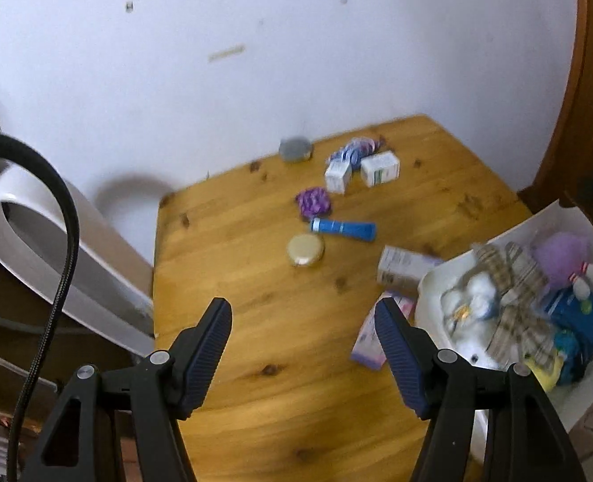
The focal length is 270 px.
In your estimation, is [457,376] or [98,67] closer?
[457,376]

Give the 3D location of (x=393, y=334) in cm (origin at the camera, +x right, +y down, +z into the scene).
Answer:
(3.5, 3.4, 9.0)

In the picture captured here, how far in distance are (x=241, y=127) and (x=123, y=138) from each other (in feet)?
0.80

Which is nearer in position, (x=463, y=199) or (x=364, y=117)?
(x=463, y=199)

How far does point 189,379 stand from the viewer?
0.07 m

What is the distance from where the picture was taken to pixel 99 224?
0.31 m

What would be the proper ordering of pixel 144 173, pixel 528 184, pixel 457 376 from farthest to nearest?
pixel 528 184 > pixel 144 173 > pixel 457 376

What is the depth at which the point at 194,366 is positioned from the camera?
7.5cm

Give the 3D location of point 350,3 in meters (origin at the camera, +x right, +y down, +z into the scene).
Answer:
(0.097, -0.434, 0.353)

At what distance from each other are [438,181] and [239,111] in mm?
394

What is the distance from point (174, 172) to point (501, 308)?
1.961 feet

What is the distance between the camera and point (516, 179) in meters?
0.91

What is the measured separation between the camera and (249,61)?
41.0 cm

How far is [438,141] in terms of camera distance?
0.50 metres

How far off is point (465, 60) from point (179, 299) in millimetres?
807

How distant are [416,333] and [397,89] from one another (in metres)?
0.60

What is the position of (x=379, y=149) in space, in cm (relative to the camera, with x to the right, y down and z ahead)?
(16.7, -18.3, 51.4)

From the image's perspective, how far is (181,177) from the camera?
541 mm

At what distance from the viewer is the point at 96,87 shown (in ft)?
1.11

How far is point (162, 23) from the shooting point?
0.31 meters

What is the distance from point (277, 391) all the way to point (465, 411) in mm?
279

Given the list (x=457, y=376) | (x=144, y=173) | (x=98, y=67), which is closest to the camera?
(x=457, y=376)

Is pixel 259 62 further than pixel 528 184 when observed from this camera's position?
No
